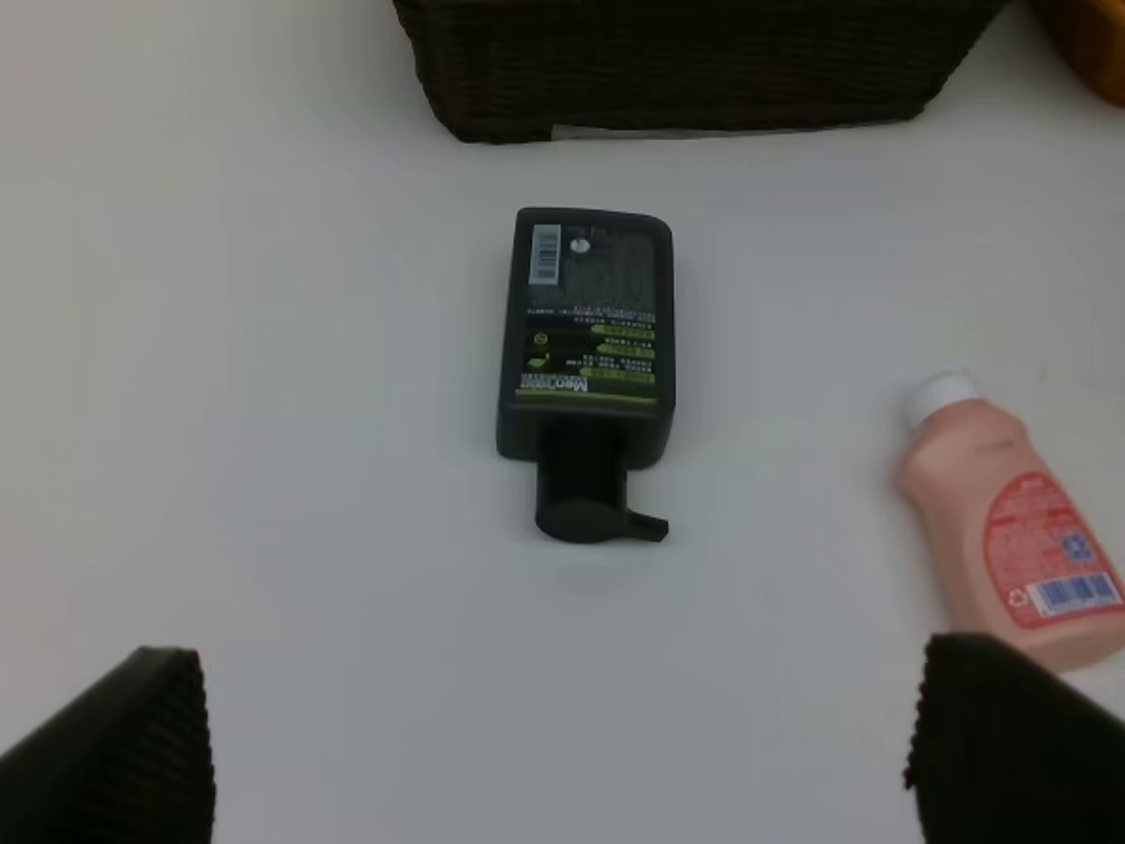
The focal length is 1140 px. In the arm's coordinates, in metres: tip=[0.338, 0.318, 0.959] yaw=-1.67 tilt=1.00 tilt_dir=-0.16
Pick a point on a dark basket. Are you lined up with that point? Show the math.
Dark basket: pixel (540, 36)
Where the gripper would land, going straight down: below the image
Gap right in the image: about 0.021 m
Gap up in the image: about 0.343 m
Image right, in the arm's axes = (cos(yaw), sin(yaw)) = (cos(-1.67), sin(-1.67)) = (-0.099, -0.995)
Image up, in the arm's axes = (-sin(yaw), cos(yaw)) = (0.995, -0.099)
Move = gap right * image right + gap up * image up = 0.021 * (-0.099, -0.995) + 0.343 * (0.995, -0.099) = (0.339, -0.055) m
New position = tip + move = (0.338, 0.318) + (0.339, -0.055) = (0.677, 0.263) m
Length of the move = sqrt(0.339^2 + (-0.055)^2) = 0.343 m
Lined up (within 0.02 m)? 0.343 >= 0.02, so no
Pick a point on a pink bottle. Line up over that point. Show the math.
Pink bottle: pixel (1025, 571)
Where the gripper would land, going straight down: below the image
Gap right in the image: about 0.179 m
Gap up in the image: about 0.118 m
Image right, in the arm's axes = (cos(yaw), sin(yaw)) = (cos(-1.67), sin(-1.67)) = (-0.099, -0.995)
Image up, in the arm's axes = (-sin(yaw), cos(yaw)) = (0.995, -0.099)
Move = gap right * image right + gap up * image up = 0.179 * (-0.099, -0.995) + 0.118 * (0.995, -0.099) = (0.100, -0.190) m
New position = tip + move = (0.338, 0.318) + (0.100, -0.190) = (0.438, 0.128) m
Length of the move = sqrt(0.100^2 + (-0.190)^2) = 0.215 m
Lined up before the move (within 0.02 m)? 0.215 >= 0.02, so no
